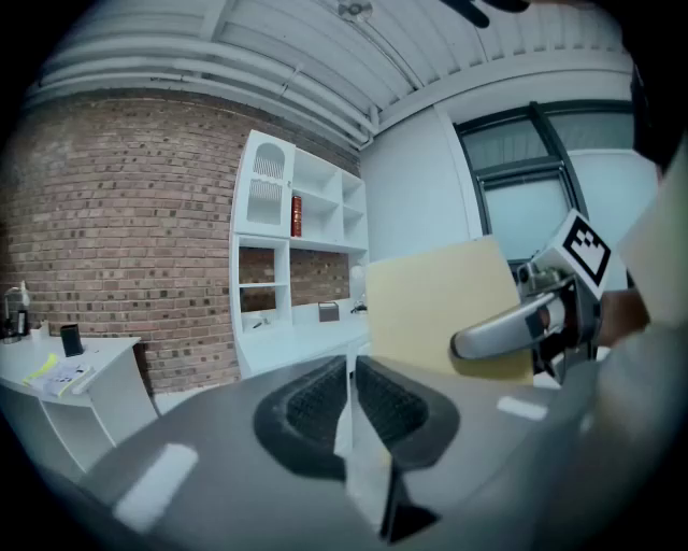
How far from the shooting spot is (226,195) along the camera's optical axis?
88.2cm

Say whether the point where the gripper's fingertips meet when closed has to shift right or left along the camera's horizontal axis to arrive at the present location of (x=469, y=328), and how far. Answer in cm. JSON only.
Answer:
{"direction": "right", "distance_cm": 9.3}

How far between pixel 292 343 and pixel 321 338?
134 mm

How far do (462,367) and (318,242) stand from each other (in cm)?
101.7

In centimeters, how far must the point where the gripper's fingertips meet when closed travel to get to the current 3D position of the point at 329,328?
78.6

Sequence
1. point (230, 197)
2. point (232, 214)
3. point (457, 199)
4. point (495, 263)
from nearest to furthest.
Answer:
point (495, 263) → point (232, 214) → point (230, 197) → point (457, 199)

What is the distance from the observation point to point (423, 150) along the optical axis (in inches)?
49.19

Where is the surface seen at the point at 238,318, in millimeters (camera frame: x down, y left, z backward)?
(211, 523, -681)

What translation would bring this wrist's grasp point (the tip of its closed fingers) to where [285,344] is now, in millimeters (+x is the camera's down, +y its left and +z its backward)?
(241, 265, -511)

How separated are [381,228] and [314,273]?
812 millimetres

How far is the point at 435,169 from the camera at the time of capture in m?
1.19

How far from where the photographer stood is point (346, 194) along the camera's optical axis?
1.50 meters

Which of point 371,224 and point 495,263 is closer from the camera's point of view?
point 495,263

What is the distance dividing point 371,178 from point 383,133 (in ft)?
1.93

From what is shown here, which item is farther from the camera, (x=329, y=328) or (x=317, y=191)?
(x=317, y=191)

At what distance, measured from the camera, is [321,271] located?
4.612 feet

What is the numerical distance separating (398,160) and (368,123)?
50.2cm

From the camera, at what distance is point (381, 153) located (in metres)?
1.56

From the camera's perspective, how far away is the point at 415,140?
1.28 metres

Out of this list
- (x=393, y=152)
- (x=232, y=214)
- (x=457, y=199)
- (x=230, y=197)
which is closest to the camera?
(x=232, y=214)

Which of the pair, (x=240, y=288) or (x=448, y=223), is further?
(x=448, y=223)

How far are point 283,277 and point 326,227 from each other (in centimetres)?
56.9

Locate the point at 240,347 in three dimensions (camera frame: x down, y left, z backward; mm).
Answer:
(308, 451, -580)

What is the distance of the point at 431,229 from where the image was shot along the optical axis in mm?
1260

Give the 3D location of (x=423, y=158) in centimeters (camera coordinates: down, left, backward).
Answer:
(-108.9, -71.4, -125.9)

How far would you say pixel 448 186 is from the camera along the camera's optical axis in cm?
113.8

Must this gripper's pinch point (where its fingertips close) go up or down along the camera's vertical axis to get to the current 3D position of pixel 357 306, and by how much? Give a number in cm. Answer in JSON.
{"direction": "down", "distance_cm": 19.1}
